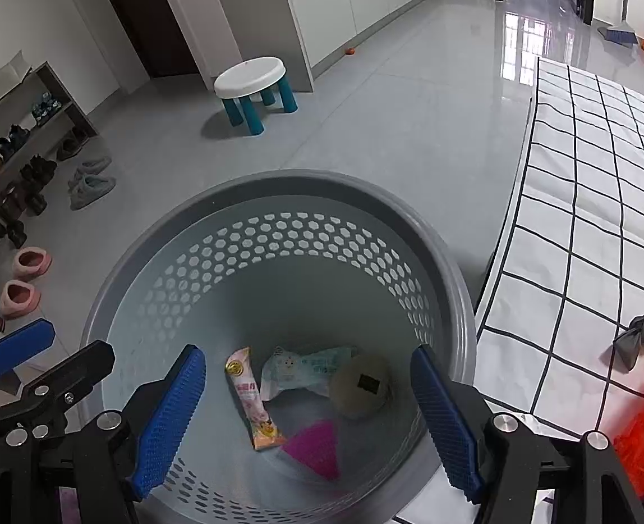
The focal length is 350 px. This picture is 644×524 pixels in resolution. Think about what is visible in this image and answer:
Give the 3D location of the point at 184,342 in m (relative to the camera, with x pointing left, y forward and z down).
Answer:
(0.133, 0.310, 0.078)

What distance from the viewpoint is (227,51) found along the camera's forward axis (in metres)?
1.276

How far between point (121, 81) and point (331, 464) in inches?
99.79

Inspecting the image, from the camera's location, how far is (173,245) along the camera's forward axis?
27.2 centimetres

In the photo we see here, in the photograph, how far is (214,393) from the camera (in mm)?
357

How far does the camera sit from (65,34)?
1340 millimetres

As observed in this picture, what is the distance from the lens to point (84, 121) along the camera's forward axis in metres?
1.552

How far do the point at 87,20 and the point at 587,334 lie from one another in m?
2.609

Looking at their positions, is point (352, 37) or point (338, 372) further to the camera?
point (352, 37)

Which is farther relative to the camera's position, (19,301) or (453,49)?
(453,49)

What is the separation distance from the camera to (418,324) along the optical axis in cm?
24.5

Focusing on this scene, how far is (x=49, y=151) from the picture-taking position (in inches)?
63.32

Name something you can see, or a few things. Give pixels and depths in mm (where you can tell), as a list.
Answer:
- magenta wedge (314,447): 357 mm
- round tan puck (360,385): 367 mm
- pale blue wipes pack (306,368): 397 mm
- table (615,203)
- pink sachet (253,399): 364 mm

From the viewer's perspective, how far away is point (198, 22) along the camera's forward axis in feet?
3.873

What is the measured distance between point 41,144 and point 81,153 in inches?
15.65

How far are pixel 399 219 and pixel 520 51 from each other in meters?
1.805

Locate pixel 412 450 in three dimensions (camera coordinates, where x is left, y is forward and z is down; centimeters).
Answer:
(-4.2, 13.7, 8.6)
